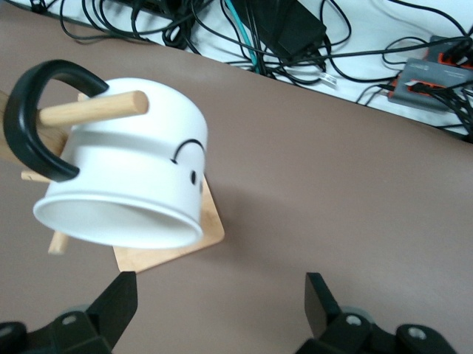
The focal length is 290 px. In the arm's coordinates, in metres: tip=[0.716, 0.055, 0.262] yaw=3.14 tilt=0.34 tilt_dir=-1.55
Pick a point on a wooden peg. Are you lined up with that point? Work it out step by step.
Wooden peg: at (96, 109)
Going straight down, the gripper lands at: (234, 267)
Error right in the image ≈ -0.047 m
Error up in the image ≈ 0.079 m
Image right, in the arm's axes = (cos(yaw), sin(yaw)) = (cos(3.14), sin(3.14)) = (-1.000, 0.002)
Image up, in the arm's axes = (-sin(yaw), cos(yaw)) = (-0.002, -1.000)
Move = error right * image right + error up * image up = -0.047 * (-1.000, 0.002) + 0.079 * (-0.002, -1.000) = (0.047, -0.079) m
Target = tip + move = (0.716, 0.055) + (0.047, -0.079) = (0.763, -0.024) m
Distance to move = sqrt(0.047^2 + (-0.079)^2) = 0.092 m
Lined up (within 0.02 m)? 0.092 >= 0.02, so no
